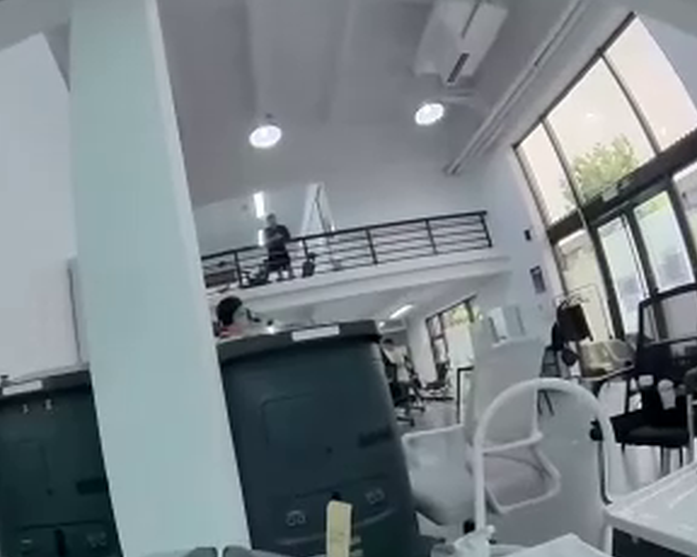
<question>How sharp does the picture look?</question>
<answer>Soft and somewhat blurry</answer>
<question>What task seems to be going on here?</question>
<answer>Unclear; no handling is visible</answer>
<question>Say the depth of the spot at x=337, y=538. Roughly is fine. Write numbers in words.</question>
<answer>Forty-five centimetres</answer>
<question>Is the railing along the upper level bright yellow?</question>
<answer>No, the railing along the upper level is black.</answer>
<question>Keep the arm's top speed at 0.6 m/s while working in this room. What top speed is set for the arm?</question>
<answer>0.6 m/s</answer>
